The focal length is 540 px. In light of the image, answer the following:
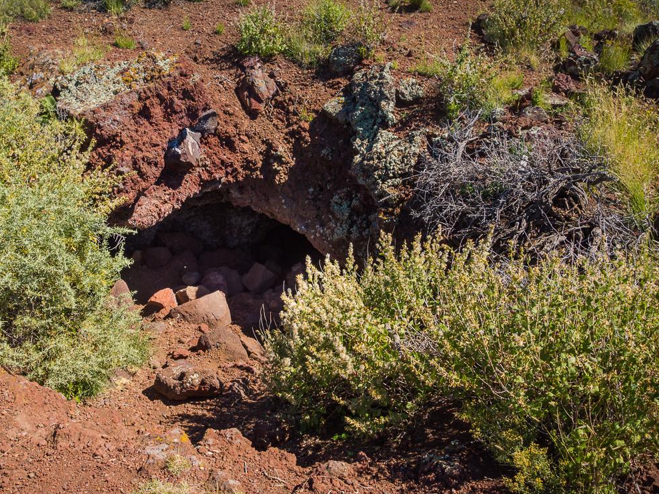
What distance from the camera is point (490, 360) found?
268 cm

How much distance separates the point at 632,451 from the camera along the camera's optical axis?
2.50 metres

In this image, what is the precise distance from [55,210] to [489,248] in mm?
3322

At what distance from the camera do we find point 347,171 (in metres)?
5.69

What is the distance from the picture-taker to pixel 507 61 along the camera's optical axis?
6.17 metres

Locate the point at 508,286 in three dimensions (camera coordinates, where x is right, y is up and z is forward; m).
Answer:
(1.11, -0.25, 3.45)

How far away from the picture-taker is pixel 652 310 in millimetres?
2789

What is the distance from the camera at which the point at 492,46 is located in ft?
21.5

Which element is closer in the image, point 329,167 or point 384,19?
point 329,167

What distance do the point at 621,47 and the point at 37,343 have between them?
6570 millimetres

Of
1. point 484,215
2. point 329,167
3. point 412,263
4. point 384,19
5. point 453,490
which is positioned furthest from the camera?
point 384,19

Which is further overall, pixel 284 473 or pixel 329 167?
pixel 329 167

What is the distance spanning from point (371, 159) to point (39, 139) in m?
3.29

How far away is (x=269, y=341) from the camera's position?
13.5ft

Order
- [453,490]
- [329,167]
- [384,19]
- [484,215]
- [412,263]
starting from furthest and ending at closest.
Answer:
[384,19], [329,167], [484,215], [412,263], [453,490]

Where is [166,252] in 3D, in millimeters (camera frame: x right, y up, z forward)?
(-2062, -68, 6655)

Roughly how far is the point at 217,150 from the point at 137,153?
0.91 metres

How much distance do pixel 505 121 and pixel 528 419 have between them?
328 cm

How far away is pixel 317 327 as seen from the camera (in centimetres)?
349

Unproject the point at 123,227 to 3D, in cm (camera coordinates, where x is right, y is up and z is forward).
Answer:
(-233, 23, 594)

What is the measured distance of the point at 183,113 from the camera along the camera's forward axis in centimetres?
621

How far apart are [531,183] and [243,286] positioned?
3490 millimetres

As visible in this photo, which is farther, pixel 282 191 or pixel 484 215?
pixel 282 191
